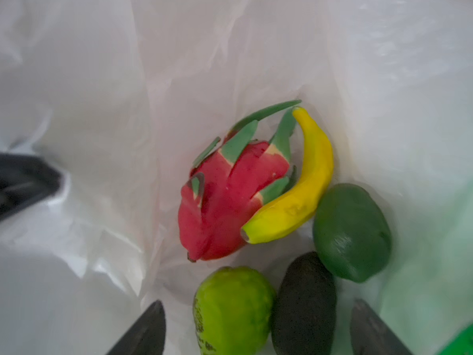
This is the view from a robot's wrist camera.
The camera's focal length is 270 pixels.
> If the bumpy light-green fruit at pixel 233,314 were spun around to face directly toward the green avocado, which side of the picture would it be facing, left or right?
right
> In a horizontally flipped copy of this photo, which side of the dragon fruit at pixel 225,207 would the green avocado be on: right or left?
left
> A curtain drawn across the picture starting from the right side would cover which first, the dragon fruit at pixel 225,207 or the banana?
the banana
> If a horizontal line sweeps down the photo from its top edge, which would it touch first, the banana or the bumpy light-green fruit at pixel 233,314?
the banana
